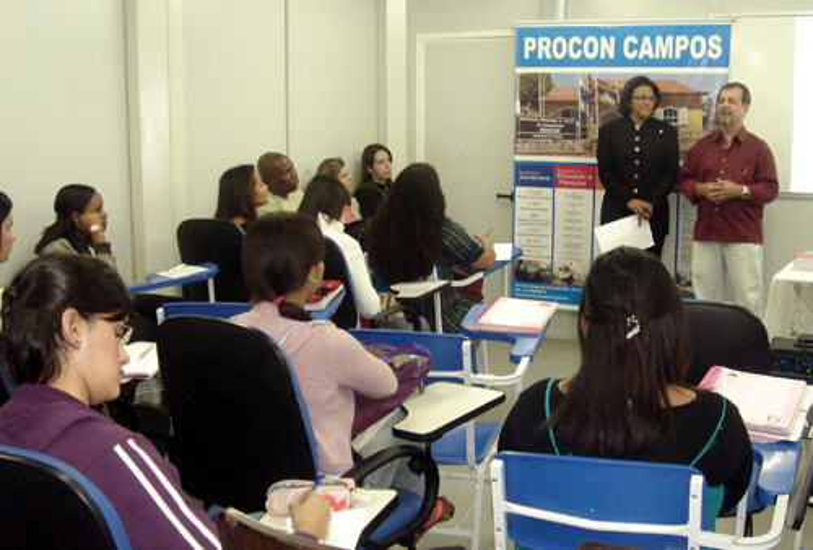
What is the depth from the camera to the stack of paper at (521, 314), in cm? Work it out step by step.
Edge pixels: (473, 328), (557, 304)
Actual size parallel to the image plane ≈ 29.3 cm
Size in the image = √((557 − 473)² + (328 − 304)²) = 87 px
Focal length ≈ 870 px
Depth = focal length × actual size ÷ size in the image = 870 × 29.3 ÷ 87 = 293.0 cm
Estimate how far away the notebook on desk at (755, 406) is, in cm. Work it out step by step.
Edge pixels: (698, 387), (803, 406)
Actual size parallel to the image plane ≈ 27.1 cm
Size in the image = √((803 − 698)² + (406 − 387)²) = 107 px
Depth = focal length × actual size ÷ size in the image = 870 × 27.1 ÷ 107 = 220.3 cm
